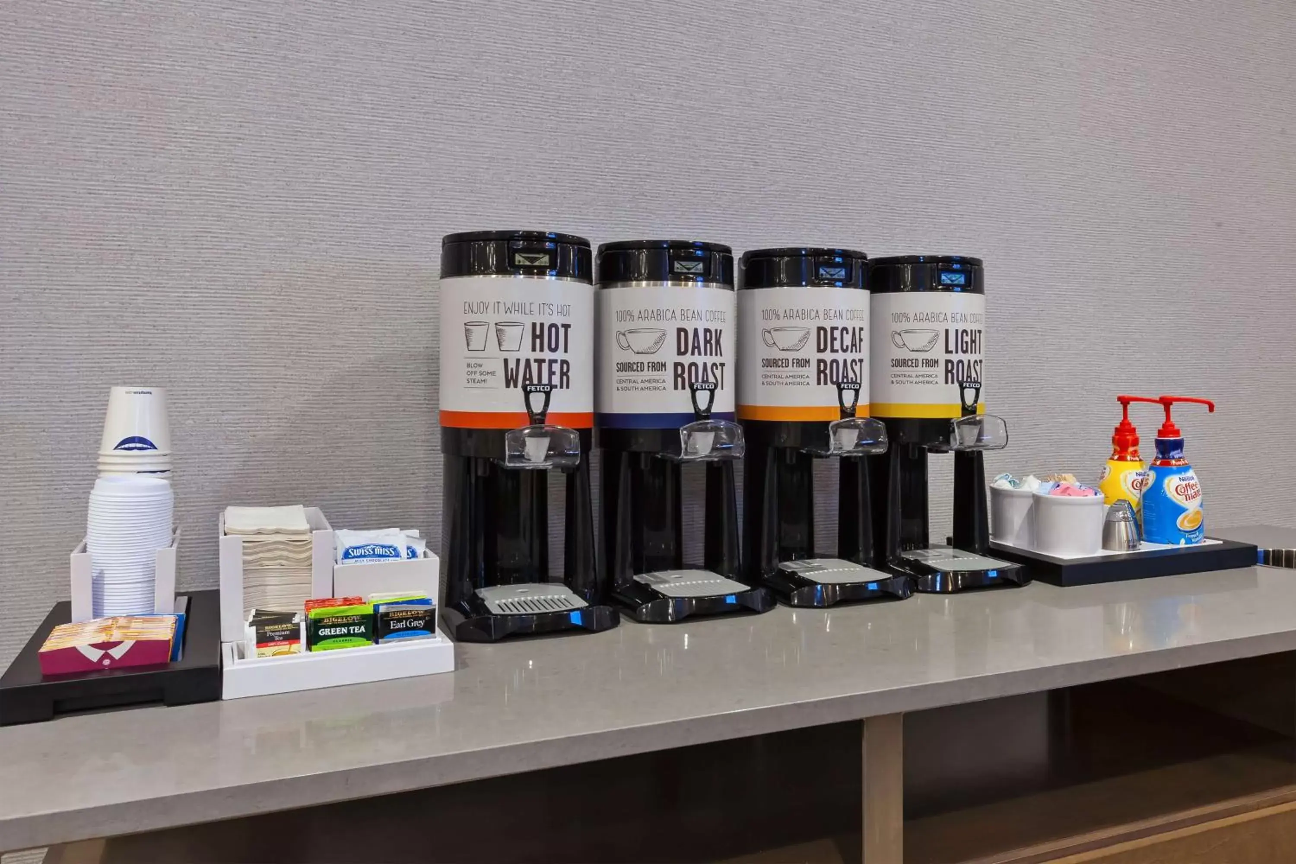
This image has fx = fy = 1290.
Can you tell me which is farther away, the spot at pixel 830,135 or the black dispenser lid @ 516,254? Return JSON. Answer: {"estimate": "spot at pixel 830,135"}
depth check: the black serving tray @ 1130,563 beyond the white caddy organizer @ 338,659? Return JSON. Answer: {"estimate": true}
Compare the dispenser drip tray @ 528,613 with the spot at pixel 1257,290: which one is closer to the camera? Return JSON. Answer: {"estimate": "dispenser drip tray @ 528,613"}
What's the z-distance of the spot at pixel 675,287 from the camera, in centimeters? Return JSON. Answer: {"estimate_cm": 190}
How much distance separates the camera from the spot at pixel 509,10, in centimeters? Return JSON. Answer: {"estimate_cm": 214}
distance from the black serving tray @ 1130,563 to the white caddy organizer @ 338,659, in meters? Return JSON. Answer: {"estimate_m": 1.31}
